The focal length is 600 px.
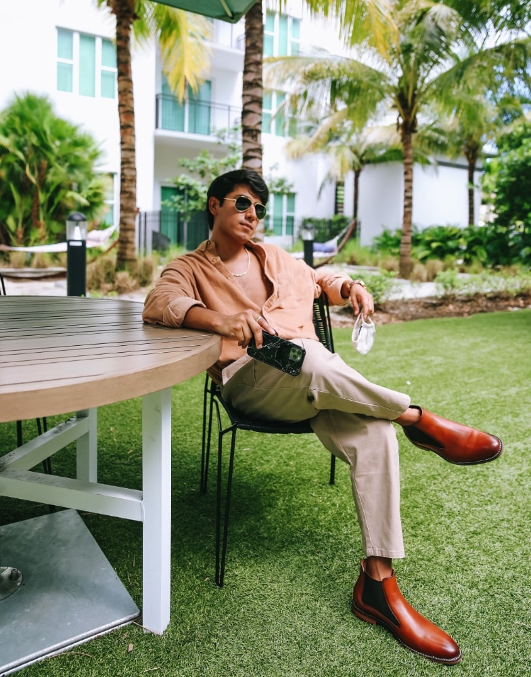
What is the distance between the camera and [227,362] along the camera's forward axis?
2.07 metres

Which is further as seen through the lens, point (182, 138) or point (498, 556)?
point (182, 138)

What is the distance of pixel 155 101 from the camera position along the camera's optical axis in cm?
1488

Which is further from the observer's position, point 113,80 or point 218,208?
point 113,80

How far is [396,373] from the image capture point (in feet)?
15.2

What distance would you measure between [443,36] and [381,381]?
8459 millimetres

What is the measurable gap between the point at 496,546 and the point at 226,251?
1.43 metres

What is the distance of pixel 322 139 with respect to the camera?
56.6 ft

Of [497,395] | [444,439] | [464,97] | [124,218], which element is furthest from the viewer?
[464,97]

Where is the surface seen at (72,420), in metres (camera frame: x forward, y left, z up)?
(2.29, 0.74, -0.31)

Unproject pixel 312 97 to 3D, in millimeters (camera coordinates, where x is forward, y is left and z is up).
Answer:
(12164, -963, 4904)

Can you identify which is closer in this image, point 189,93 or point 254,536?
point 254,536

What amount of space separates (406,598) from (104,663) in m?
0.88

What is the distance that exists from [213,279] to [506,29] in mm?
10132

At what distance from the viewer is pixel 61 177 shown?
11.1 metres

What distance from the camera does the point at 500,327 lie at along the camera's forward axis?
274 inches

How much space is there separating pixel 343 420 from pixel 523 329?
5684 millimetres

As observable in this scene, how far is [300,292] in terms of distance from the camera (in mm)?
2277

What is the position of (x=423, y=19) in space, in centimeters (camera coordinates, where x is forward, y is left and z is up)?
(1025, -271, 546)

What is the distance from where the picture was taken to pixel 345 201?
2131 cm

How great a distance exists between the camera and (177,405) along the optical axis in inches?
149

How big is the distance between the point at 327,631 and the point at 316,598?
157 mm

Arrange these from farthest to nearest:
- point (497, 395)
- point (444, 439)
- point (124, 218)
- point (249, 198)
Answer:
1. point (124, 218)
2. point (497, 395)
3. point (249, 198)
4. point (444, 439)
